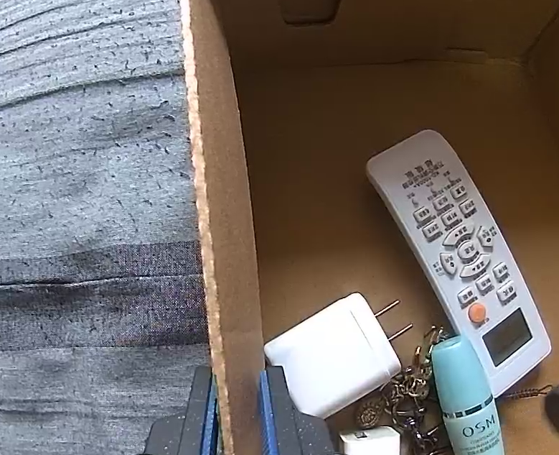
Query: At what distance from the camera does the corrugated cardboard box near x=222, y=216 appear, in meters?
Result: 0.122 meters
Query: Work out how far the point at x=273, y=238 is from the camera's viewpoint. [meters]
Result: 0.217 meters
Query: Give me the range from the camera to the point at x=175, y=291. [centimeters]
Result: 21.2 centimeters
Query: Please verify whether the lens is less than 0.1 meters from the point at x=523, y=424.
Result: nope
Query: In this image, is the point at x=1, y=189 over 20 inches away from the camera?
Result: nope
